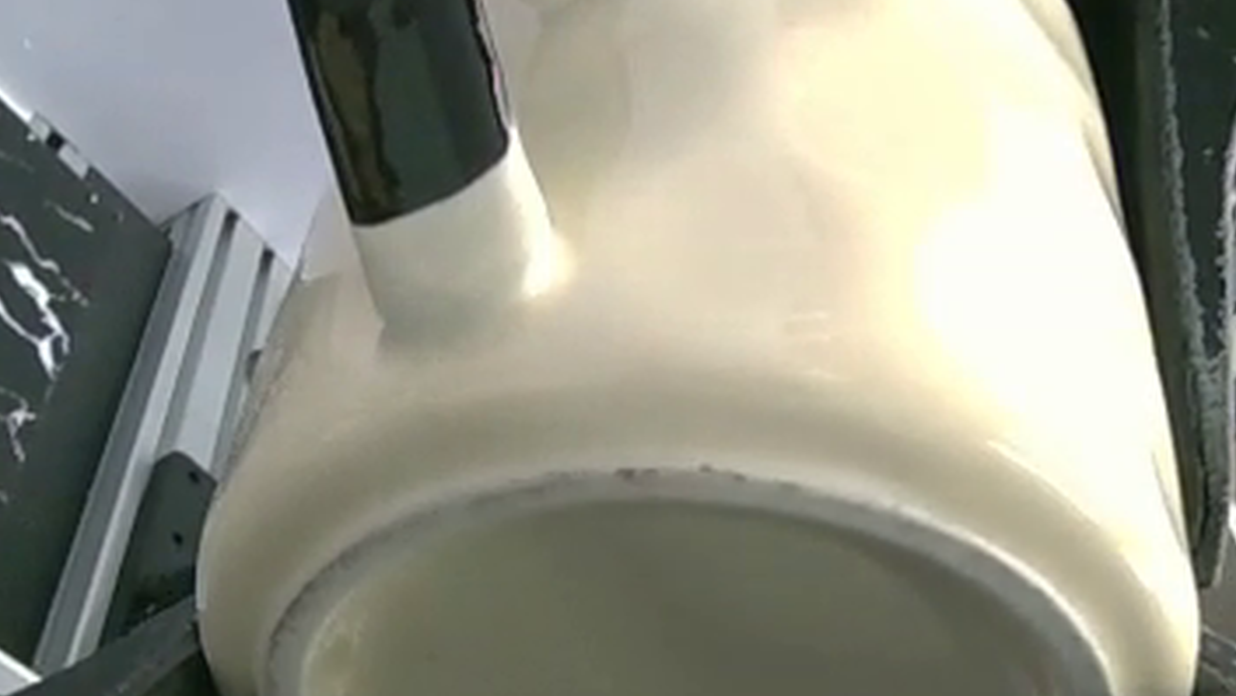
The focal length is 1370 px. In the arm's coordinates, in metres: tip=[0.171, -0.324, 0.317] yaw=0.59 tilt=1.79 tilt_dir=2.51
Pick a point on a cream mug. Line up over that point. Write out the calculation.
Cream mug: pixel (698, 571)
Going straight down, the gripper lands at: (705, 602)
Gap right in the image ≈ -0.027 m
Gap up in the image ≈ -0.044 m, after correcting for the viewing angle (in raw pixels, the point is above the landing spot)
Image right, in the arm's axes = (cos(yaw), sin(yaw)) = (cos(0.59), sin(0.59)) = (0.831, 0.556)
Image up, in the arm's axes = (-sin(yaw), cos(yaw)) = (-0.556, 0.831)
Move = gap right × image right + gap up × image up = -0.027 × (0.831, 0.556) + (-0.044) × (-0.556, 0.831) = (0.002, -0.052) m
New position = tip + move = (0.171, -0.324) + (0.002, -0.052) = (0.173, -0.376) m
Length of the move = √(0.002² + (-0.052)²) = 0.052 m
Already lined up (within 0.02 m)? 0.052 ≥ 0.02, so no
